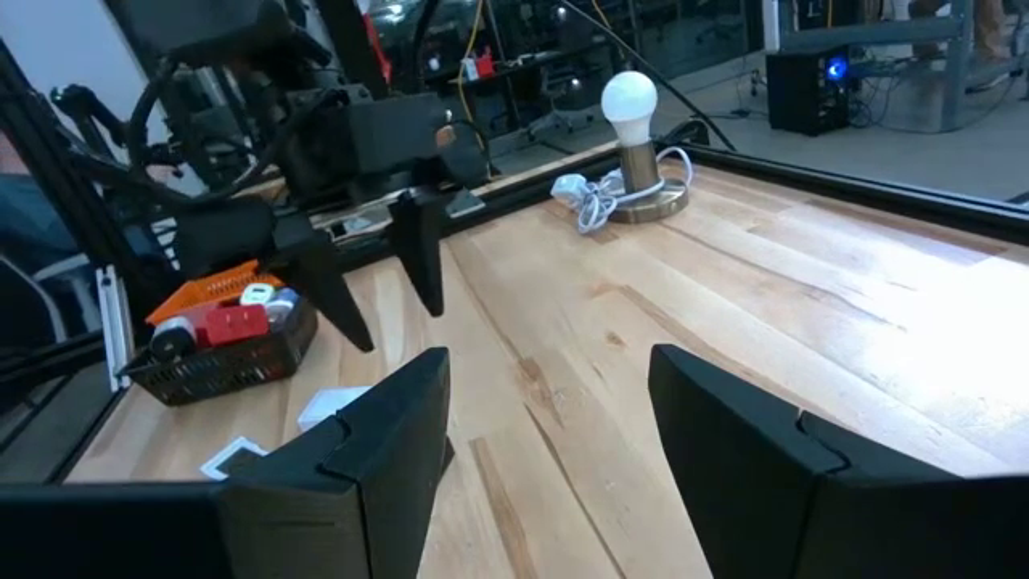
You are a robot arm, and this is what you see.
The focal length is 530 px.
- Teleop here, how wide is the white bulb @ (631, 90) so I can set the jaws? No need to be exact.
- About 56mm
- Check the length of the white bulb @ (631, 90). No need to be exact.
- About 80mm
- What distance separates the white bulb @ (631, 90) from the camera? No need to be exact.
- About 575mm
